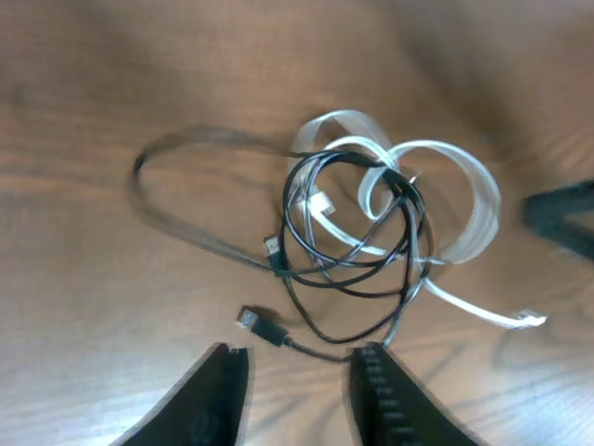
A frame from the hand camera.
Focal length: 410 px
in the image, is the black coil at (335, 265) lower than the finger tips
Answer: No.
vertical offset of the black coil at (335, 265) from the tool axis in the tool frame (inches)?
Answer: Move the gripper 5.0 inches down.
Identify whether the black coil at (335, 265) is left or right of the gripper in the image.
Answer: Easy: right.
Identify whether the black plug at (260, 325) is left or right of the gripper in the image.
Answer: Easy: left.
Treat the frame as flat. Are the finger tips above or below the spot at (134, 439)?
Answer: In the frame, the finger tips are above the spot at (134, 439).
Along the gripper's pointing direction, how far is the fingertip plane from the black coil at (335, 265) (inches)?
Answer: That'd be 9.7 inches.
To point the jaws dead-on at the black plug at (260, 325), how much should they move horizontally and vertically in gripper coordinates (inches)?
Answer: You'd move 1.3 inches left and 5.9 inches down.
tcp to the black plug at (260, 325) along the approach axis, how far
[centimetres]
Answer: 19.1 centimetres ahead.
